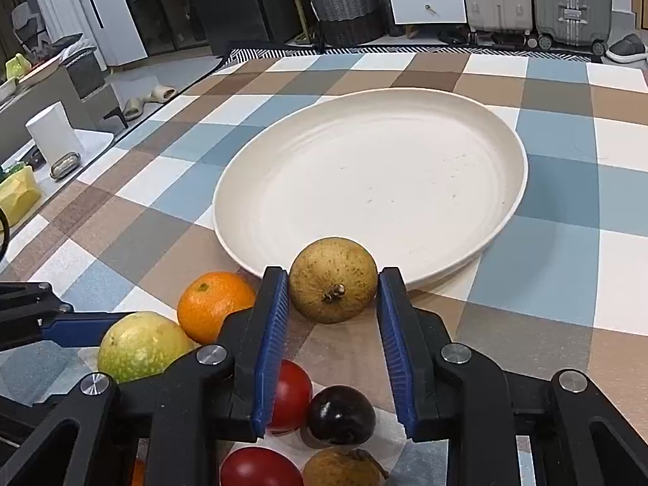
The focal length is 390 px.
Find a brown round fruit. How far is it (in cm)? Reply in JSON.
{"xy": [332, 280], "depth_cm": 11.2}
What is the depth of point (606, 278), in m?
0.160
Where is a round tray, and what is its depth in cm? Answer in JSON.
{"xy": [414, 174], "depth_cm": 25.7}
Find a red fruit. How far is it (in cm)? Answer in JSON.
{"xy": [293, 393], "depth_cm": 13.8}
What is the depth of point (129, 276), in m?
0.246
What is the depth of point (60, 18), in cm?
262.3
